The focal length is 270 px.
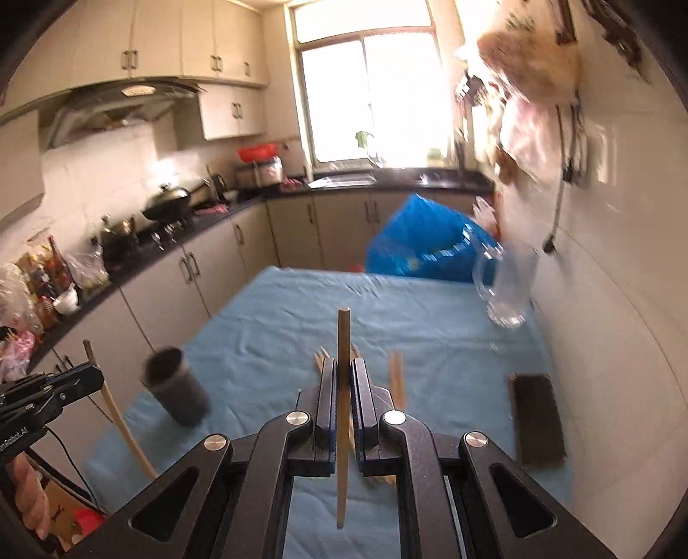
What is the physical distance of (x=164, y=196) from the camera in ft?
3.60

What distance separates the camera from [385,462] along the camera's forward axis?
64mm

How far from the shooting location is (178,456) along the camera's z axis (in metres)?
0.28

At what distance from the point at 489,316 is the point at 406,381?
0.24m

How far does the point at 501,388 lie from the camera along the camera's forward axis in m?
0.33

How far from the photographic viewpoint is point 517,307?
42.4 centimetres

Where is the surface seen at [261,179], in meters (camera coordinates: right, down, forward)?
(-0.510, -0.768, 1.556)

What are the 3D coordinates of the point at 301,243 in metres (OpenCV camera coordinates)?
(-0.262, -0.367, 1.768)

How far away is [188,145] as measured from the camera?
4.472ft

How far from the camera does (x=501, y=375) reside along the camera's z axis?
13.90 inches

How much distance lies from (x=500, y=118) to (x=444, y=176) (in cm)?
95.1

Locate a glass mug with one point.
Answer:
[508, 288]

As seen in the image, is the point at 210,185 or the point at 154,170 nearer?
the point at 154,170

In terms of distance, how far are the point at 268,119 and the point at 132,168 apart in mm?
1212

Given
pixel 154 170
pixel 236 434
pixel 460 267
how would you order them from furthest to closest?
pixel 154 170 → pixel 460 267 → pixel 236 434

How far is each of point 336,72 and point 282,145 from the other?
789mm

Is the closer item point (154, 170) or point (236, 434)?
point (236, 434)

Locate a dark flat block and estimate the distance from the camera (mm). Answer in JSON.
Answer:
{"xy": [538, 417], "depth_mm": 264}

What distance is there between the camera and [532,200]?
0.65 metres
